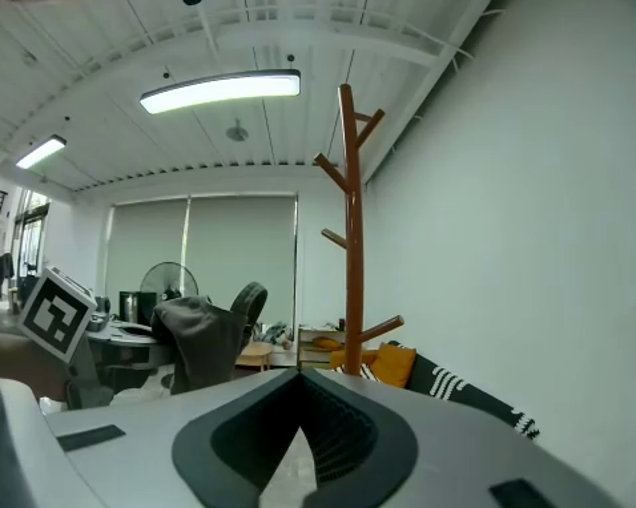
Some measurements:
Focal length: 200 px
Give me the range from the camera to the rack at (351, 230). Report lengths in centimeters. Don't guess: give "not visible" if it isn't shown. roughly 38 cm
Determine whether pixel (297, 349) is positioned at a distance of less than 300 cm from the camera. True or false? true
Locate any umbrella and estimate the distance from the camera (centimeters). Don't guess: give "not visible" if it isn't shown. not visible
